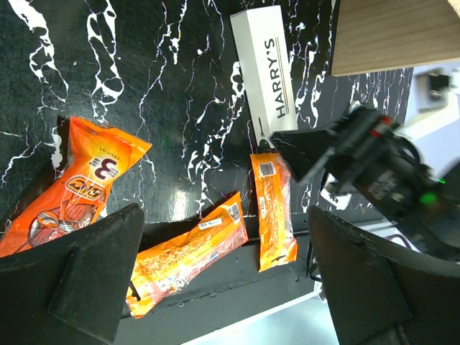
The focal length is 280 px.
Name the horizontal side of the box located at <257, 28>, as seen in the picture, where the gripper is. Format: JSON

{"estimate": "left"}

Should a helper move the orange packet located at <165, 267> left or right, as seen here, to put it in line with the gripper? Format: JSON

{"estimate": "right"}

Which way does the orange packet have to go in the picture to reach the box located at <257, 28>? Up or down? Format: JSON

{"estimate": "up"}

